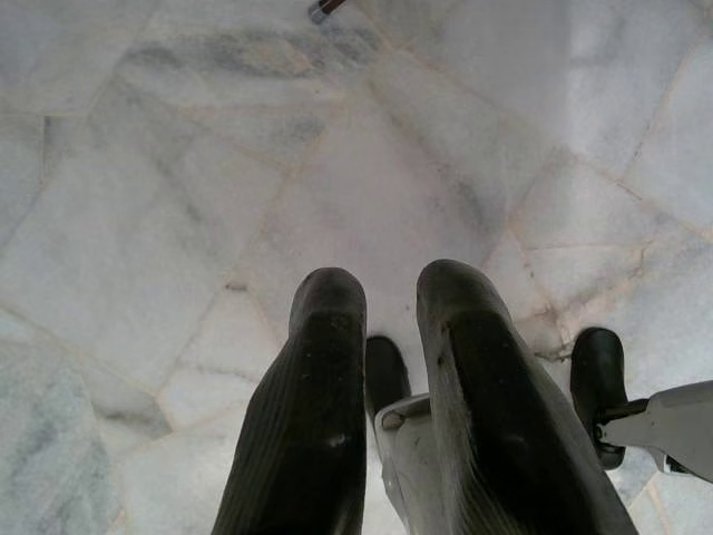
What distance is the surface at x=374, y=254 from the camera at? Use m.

The camera is 0.662 meters from the surface at x=374, y=254.

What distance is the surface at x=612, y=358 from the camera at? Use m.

The camera is 0.631 meters from the surface at x=612, y=358.

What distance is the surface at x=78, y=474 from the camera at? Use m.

The camera is 0.654 meters from the surface at x=78, y=474.

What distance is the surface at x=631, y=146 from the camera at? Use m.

The camera is 0.670 meters from the surface at x=631, y=146.

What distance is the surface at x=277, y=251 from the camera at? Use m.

The camera is 0.664 meters from the surface at x=277, y=251.

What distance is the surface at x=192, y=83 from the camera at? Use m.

The camera is 0.681 meters from the surface at x=192, y=83.

